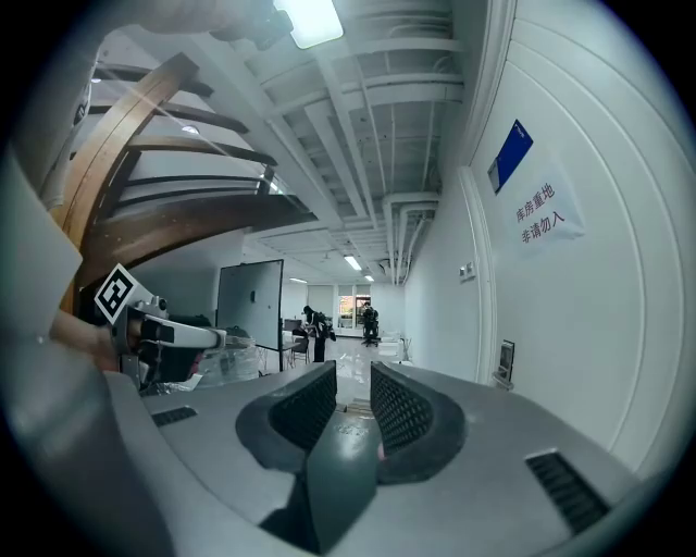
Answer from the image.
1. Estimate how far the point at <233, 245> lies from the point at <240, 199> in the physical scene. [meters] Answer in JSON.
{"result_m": 1.62}
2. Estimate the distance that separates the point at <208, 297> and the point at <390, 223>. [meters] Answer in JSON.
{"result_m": 2.50}
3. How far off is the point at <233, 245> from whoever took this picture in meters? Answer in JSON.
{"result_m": 2.16}
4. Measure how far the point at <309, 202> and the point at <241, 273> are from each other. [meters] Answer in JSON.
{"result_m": 1.14}
